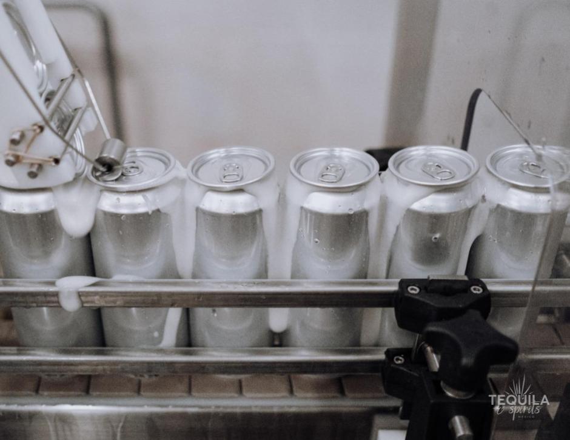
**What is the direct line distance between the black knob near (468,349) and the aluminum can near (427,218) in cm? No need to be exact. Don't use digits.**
ten centimetres

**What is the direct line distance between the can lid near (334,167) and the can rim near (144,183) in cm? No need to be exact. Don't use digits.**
twelve centimetres

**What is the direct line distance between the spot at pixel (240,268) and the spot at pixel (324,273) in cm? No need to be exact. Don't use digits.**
five centimetres

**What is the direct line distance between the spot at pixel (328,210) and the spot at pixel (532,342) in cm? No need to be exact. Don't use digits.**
fourteen centimetres

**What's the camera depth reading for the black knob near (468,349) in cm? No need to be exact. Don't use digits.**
forty-one centimetres

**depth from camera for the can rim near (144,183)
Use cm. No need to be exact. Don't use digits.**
forty-nine centimetres

